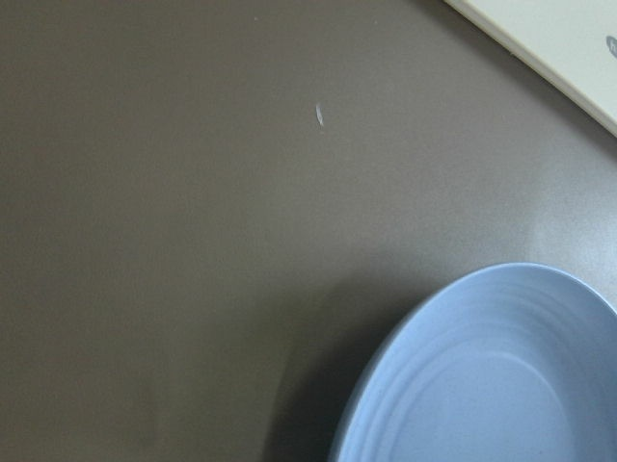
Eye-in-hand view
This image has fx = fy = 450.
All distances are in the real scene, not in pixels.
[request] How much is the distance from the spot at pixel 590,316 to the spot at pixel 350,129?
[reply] About 16.5 centimeters.
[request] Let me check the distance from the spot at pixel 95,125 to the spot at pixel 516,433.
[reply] About 24.9 centimeters apart.
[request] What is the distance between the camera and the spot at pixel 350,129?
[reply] I'd estimate 22.3 centimeters.
